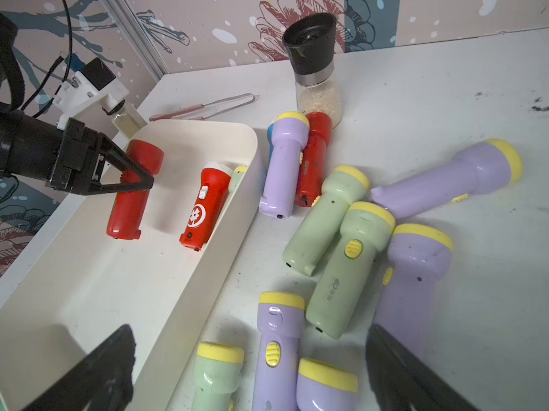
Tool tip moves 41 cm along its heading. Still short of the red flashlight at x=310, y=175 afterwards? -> No
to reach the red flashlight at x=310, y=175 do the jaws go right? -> Yes
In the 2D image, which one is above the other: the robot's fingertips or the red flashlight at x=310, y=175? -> The red flashlight at x=310, y=175
